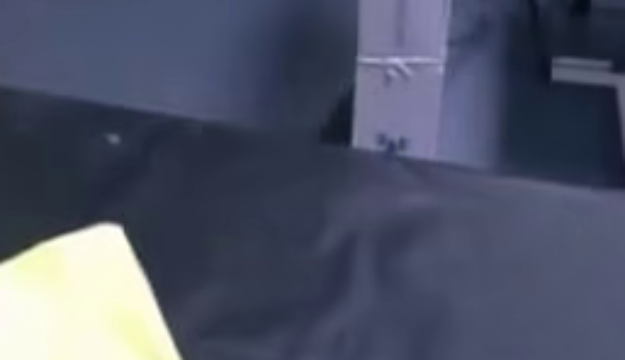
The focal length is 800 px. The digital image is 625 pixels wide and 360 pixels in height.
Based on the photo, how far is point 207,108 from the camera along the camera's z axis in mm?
1807

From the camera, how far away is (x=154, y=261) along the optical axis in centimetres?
32.7

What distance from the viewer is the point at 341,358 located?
291 mm

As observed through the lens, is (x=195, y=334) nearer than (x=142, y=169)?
Yes

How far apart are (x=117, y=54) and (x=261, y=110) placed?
1.480 feet

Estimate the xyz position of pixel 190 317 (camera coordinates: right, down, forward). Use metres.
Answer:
(-0.047, 0.053, 0.304)

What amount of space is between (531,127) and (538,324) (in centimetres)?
145.6

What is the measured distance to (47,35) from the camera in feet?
6.781

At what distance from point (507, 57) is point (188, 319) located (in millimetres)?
1705

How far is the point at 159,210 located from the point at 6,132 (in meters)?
0.104

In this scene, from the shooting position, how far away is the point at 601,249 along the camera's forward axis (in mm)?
335

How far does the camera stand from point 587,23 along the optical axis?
200.9 centimetres

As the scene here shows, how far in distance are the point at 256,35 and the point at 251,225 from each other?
1759 millimetres

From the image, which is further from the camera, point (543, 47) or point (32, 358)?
point (543, 47)

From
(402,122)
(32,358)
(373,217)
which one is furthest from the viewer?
(402,122)

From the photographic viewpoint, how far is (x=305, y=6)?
2.165 m

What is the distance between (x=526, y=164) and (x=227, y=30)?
2.792 ft

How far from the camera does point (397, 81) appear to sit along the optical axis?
1.082 m

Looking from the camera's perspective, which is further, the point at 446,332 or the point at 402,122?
the point at 402,122

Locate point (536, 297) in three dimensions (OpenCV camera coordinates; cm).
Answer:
(8.3, 4.5, 31.6)

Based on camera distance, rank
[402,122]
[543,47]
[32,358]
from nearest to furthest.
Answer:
[32,358]
[402,122]
[543,47]

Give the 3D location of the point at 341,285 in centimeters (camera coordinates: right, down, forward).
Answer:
(1.0, 4.2, 31.8)

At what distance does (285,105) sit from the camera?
1.816 metres
